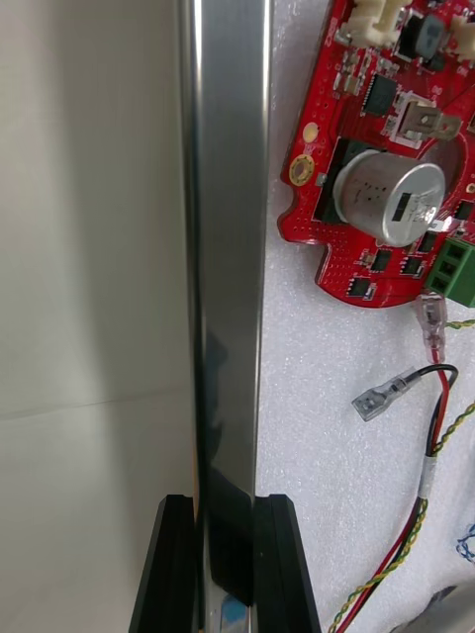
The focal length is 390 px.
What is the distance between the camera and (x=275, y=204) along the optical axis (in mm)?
119

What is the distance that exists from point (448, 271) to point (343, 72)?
0.089 m

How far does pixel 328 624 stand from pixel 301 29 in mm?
316

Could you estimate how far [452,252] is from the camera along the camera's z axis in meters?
0.153

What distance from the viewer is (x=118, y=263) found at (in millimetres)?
107

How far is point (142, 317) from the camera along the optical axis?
116 millimetres

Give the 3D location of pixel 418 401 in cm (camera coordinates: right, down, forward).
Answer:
(9.3, 4.2, 19.2)

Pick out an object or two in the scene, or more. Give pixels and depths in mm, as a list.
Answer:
- circuit board [382, 147]: 124 mm

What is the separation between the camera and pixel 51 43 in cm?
8.3

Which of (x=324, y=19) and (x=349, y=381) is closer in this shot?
(x=324, y=19)

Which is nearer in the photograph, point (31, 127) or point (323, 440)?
point (31, 127)

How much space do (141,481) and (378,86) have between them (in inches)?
5.92

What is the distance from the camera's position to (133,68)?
91 millimetres

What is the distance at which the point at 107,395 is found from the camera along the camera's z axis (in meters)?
0.121

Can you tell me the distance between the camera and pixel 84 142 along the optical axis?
0.305 feet

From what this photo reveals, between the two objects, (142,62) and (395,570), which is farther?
(395,570)

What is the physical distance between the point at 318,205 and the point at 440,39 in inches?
2.37

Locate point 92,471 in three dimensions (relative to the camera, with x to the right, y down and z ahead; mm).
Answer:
(-46, 52, 130)
